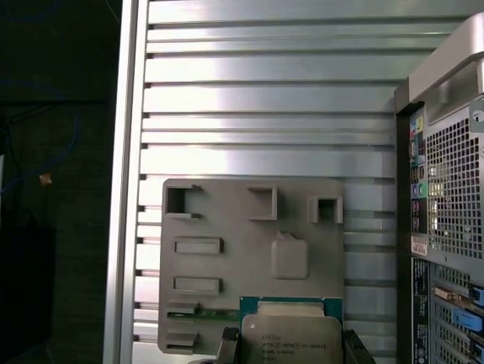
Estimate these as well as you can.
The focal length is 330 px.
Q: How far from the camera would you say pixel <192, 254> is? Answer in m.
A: Approx. 0.399 metres
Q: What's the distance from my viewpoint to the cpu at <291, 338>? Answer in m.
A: Approx. 0.119 metres
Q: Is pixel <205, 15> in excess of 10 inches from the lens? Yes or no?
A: Yes
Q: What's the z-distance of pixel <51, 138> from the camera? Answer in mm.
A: Approx. 1338 millimetres
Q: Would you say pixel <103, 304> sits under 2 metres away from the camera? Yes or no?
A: Yes
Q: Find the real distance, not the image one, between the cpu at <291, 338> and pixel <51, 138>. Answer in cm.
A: Approx. 147.1 centimetres
